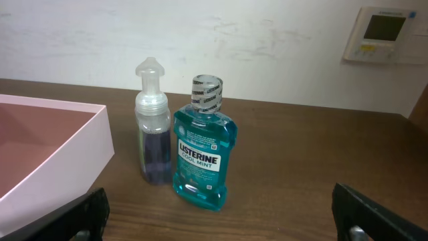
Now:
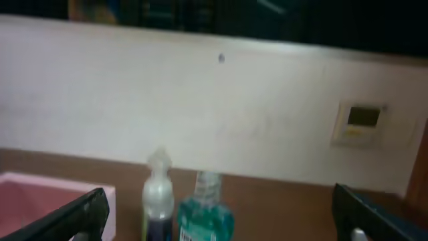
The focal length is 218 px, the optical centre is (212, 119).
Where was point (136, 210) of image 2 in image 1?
[132, 131]
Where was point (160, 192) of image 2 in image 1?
[154, 102]
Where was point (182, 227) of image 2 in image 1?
[181, 139]
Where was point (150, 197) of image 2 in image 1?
[143, 109]
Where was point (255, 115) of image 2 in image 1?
[259, 31]
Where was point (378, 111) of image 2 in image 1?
[402, 19]
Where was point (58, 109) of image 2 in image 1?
[34, 31]
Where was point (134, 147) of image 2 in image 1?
[127, 73]
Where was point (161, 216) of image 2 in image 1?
[157, 128]
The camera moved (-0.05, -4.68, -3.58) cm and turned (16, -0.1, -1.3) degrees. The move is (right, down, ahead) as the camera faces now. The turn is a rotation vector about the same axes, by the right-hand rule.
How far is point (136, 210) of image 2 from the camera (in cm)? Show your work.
Same point in image 1: (132, 131)
Lens distortion: small
With the camera's turn undone = (132, 131) rotated by (-16, 0.1, 1.3) degrees = (127, 193)
Disparity in y = 193 − 210 = -17 px
Pixels from centre = 193 − 119 = 74 px
Depth = (focal length × move down − pixels from centre × move ahead) / disparity = (218 × (-4.68) − 74 × (-3.58)) / (-17) = (-1020.24 − (-264.92)) / (-17) = -755.32 / (-17) = 44.4 cm
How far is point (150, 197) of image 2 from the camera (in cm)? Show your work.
Same point in image 1: (143, 109)
Lens distortion: small
With the camera's turn undone = (143, 109) rotated by (-16, 0.1, 1.3) degrees = (141, 169)
Disparity in y = 169 − 197 = -28 px
Pixels from centre = 169 − 119 = 50 px
Depth = (focal length × move down − pixels from centre × move ahead) / disparity = (218 × (-4.68) − 50 × (-3.58)) / (-28) = (-1020.24 − (-179)) / (-28) = -841.24 / (-28) = 30.0 cm
